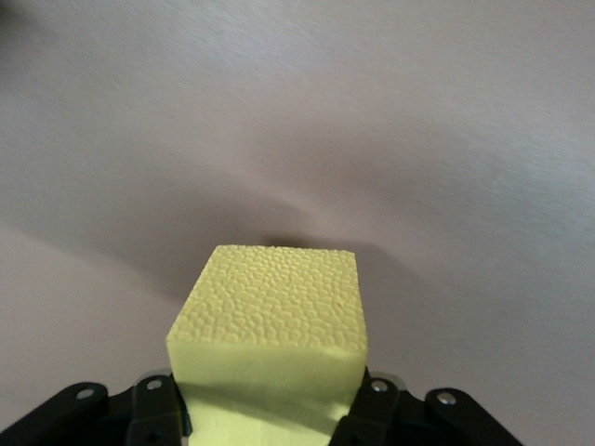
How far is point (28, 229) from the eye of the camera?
20.4cm

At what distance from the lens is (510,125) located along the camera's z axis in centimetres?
16.4

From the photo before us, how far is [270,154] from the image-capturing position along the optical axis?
178mm

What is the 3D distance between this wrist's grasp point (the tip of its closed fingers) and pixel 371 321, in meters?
0.067

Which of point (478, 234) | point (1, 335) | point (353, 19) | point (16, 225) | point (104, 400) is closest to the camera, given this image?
point (104, 400)

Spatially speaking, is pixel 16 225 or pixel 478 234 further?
pixel 16 225

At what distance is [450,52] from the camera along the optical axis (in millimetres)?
155

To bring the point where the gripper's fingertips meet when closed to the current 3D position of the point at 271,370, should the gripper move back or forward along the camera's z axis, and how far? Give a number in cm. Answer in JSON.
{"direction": "back", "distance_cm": 5.9}

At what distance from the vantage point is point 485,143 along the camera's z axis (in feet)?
0.549

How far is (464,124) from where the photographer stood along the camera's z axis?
0.542 ft

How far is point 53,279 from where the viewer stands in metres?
0.215

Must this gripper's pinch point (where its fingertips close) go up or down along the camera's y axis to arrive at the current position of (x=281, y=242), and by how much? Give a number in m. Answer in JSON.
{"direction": "up", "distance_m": 0.054}

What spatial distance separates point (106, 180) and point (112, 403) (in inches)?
4.74

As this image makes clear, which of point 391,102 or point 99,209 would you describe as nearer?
point 391,102

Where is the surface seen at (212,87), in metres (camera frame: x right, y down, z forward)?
(-0.041, -0.066, 0.169)

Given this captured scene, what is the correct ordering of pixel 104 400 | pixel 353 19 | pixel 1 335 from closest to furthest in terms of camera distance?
pixel 104 400, pixel 353 19, pixel 1 335

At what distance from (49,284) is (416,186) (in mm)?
220

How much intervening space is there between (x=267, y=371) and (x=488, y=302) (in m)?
0.145

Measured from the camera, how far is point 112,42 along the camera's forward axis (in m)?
0.166

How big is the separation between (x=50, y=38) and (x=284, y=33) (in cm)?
11.1

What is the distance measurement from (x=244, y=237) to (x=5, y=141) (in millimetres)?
134

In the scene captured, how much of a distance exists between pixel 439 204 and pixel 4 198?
0.234 m

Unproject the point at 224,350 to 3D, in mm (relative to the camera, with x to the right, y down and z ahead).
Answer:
(-22, 36, 104)

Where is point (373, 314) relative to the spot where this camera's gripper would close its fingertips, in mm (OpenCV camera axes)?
(52, -12, 41)

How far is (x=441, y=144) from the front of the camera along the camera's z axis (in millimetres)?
169

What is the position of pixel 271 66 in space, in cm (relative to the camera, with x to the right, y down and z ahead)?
(-1.3, -7.3, 16.3)
